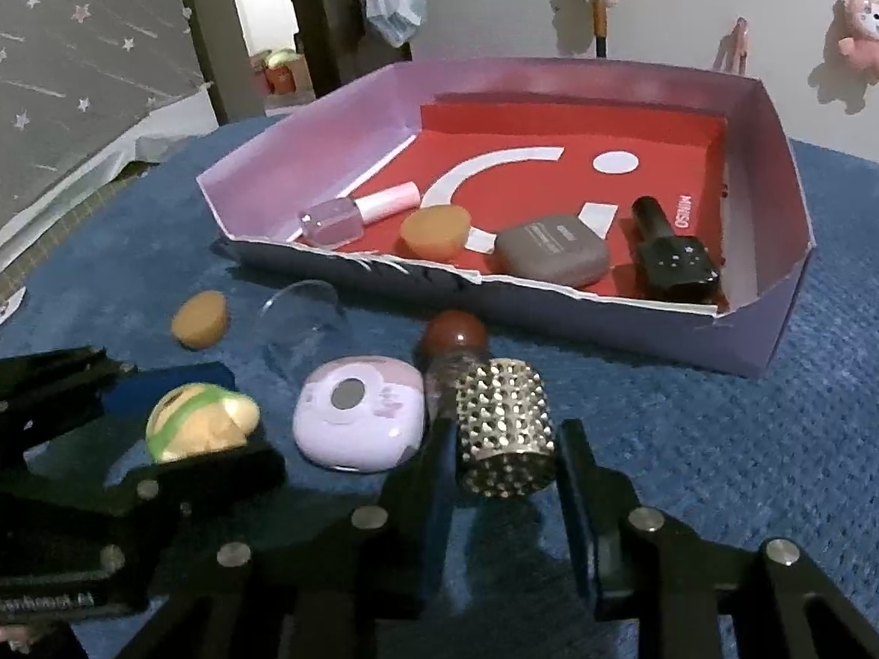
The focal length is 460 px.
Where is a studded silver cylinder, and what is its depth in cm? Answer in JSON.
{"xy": [505, 440], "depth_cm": 10.8}
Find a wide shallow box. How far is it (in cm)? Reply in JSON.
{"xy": [360, 137], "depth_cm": 35.8}
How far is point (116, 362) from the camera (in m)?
0.137
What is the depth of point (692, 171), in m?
0.284
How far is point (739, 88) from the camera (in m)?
0.268
